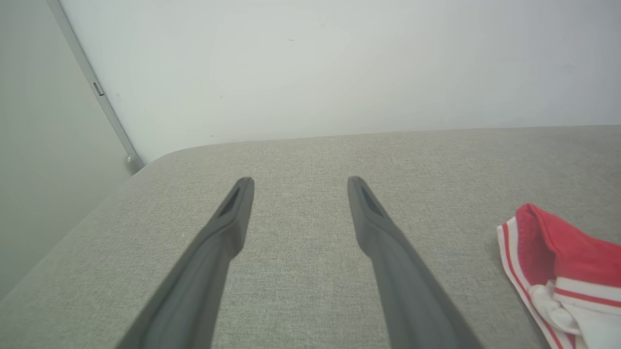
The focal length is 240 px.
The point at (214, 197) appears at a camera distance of 318mm.
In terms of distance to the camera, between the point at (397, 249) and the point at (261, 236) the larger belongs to the point at (261, 236).
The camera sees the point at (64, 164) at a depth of 573mm.
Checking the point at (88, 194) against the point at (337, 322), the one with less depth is the point at (337, 322).
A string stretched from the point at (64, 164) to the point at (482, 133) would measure 945mm.
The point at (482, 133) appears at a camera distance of 410mm.
